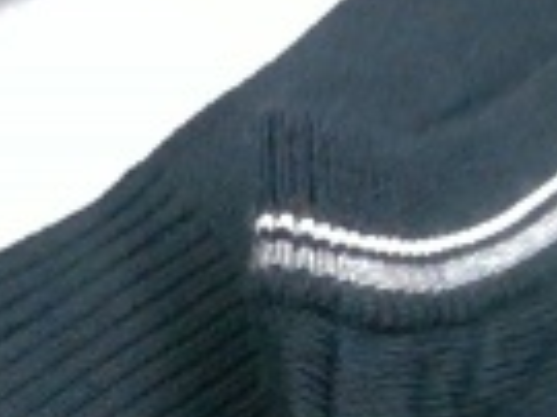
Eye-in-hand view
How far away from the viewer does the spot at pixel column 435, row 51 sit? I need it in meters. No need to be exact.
0.17

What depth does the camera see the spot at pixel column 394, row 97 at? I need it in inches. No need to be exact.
6

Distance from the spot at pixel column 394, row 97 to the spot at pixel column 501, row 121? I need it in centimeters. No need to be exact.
2

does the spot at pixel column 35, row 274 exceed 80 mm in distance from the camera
Yes.

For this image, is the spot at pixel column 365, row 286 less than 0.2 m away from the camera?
Yes.

